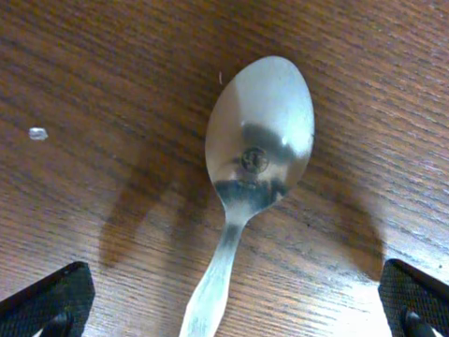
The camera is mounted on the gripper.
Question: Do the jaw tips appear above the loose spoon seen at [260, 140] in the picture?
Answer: no

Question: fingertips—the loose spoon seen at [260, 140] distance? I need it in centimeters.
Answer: 4.5 cm

